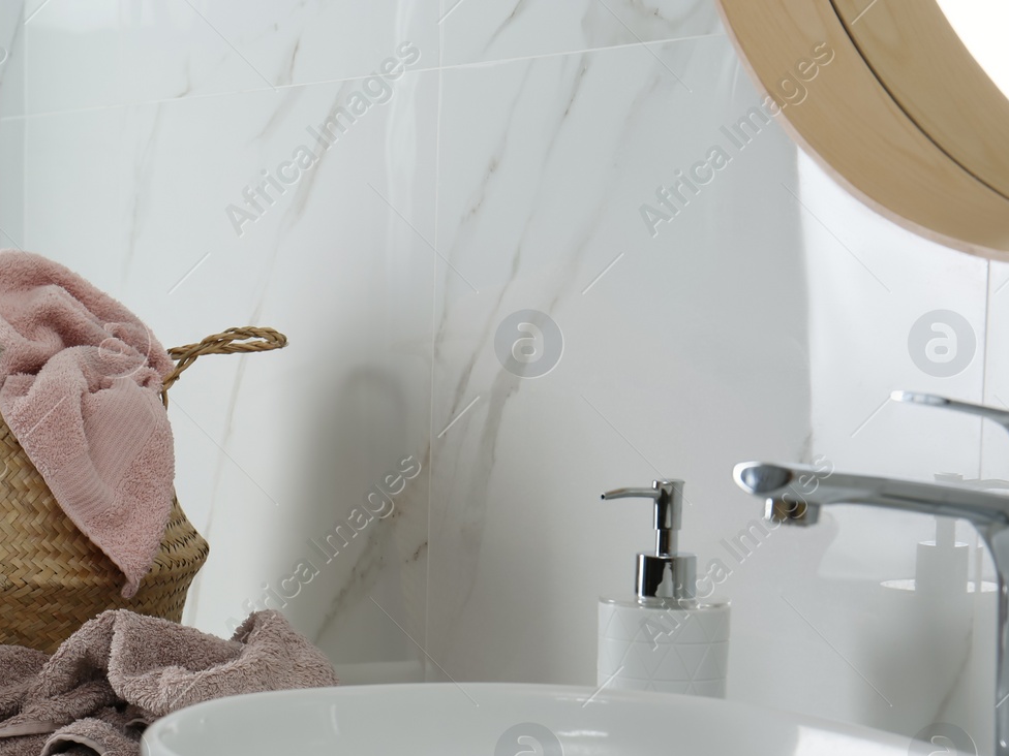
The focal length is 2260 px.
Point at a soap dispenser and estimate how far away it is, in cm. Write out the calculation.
Pixel: (664, 615)
Edges: (659, 479), (667, 691)
Apparent size = √((667 - 659)² + (691 - 479)²) = 212 px
Physical size ≈ 12.0 cm
Distance from the camera = focal length · physical size / apparent size = 2260 · 12.0 / 212 = 127.9 cm
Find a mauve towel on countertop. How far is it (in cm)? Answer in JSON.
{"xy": [22, 714], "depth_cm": 143.7}
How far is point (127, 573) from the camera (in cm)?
151.2
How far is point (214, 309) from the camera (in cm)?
183.1
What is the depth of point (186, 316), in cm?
187.1
